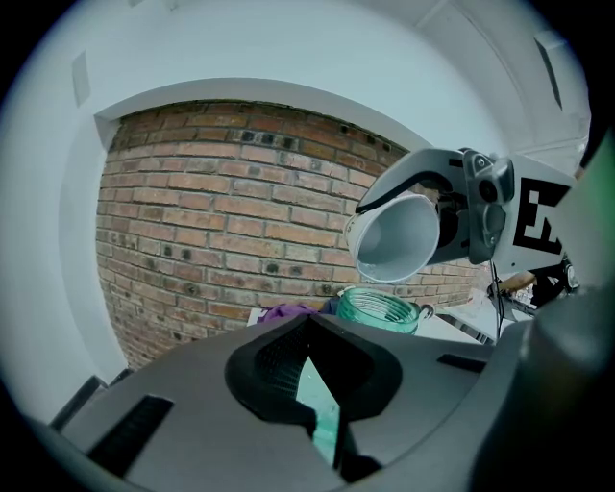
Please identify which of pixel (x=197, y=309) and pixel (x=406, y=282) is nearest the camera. Pixel (x=197, y=309) is closer to the camera.
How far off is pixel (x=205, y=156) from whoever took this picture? It's about 14.4 inches away.
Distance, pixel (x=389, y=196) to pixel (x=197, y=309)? About 24.1 inches, straight-line.
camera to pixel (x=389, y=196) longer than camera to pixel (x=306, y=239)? no
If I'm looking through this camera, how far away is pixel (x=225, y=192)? 15.5 inches from the camera.
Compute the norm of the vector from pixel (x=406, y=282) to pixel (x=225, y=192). Around 31.2 inches.
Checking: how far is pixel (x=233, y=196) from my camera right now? Pixel (x=233, y=196) sits about 15.8 inches away.
